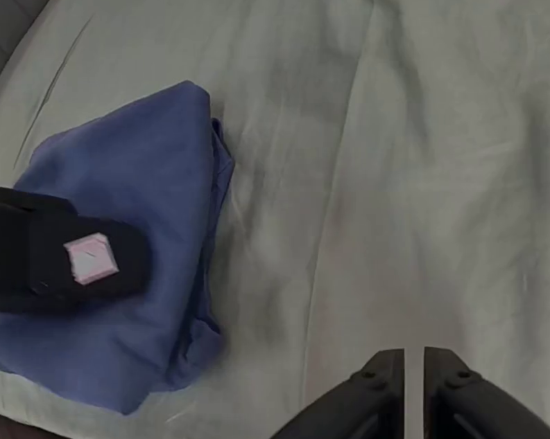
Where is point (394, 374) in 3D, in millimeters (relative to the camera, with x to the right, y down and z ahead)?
(27, 38, 89)

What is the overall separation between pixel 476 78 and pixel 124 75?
33.9cm

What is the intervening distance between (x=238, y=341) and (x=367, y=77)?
161 millimetres

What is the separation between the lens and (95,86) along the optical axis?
411mm

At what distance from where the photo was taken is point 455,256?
6.05 inches

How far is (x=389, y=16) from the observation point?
0.225 m

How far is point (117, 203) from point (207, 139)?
0.210 feet

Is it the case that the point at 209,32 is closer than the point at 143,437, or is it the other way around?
the point at 143,437

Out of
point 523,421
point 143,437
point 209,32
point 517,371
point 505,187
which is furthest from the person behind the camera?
point 209,32

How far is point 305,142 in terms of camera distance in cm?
21.8

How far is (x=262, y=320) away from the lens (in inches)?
7.59

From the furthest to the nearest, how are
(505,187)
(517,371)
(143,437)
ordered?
(143,437) → (505,187) → (517,371)

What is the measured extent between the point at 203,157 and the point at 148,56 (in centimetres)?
21.7

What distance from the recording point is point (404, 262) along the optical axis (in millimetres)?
165

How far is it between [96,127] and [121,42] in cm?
24.5

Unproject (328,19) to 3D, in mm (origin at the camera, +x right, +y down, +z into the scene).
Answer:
(30, -139, 252)

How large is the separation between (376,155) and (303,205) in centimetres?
4.5

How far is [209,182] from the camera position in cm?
21.8

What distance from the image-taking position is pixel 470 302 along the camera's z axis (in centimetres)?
14.4

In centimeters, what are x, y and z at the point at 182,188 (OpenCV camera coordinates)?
(-5.0, -1.6, 21.2)

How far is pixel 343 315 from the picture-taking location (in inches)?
6.76

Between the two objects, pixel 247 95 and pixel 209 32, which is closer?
pixel 247 95

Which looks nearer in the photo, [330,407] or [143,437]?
[330,407]
